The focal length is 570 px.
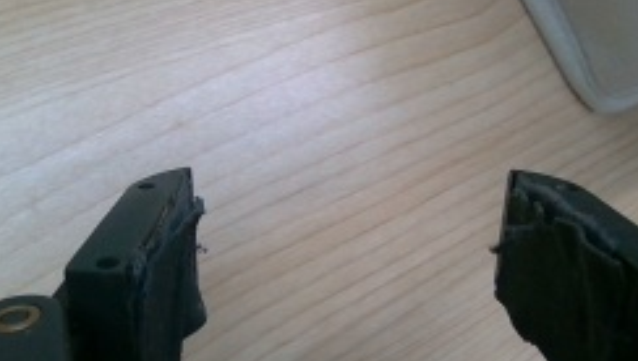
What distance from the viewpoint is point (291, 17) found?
6.15 inches

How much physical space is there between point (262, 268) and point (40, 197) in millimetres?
54

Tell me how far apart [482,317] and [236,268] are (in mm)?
70

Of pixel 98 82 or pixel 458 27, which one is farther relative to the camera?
pixel 458 27

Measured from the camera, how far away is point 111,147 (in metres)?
0.132

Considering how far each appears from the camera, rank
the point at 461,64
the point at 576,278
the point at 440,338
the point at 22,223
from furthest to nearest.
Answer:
the point at 461,64 → the point at 440,338 → the point at 22,223 → the point at 576,278

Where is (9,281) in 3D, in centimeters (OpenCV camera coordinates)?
(-6.7, 2.2, 11.8)

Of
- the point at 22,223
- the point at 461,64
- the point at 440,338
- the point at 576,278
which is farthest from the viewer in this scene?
the point at 461,64

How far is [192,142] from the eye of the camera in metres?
0.139

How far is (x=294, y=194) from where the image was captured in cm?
14.5

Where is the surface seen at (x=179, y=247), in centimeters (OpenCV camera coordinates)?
(-2.2, 1.0, 8.8)

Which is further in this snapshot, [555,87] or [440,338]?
[555,87]

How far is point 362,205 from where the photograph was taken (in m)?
0.152

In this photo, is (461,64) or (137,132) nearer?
(137,132)

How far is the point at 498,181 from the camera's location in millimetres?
169

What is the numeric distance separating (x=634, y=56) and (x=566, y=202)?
0.322ft

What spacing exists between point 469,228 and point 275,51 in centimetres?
7.3

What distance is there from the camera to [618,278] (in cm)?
7.3

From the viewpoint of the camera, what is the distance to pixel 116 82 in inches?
5.32

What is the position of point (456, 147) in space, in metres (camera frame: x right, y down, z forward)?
(0.039, -0.009, 0.166)

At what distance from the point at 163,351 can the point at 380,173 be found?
8.9cm

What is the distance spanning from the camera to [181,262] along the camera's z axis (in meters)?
0.091

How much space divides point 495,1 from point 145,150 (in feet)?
0.391
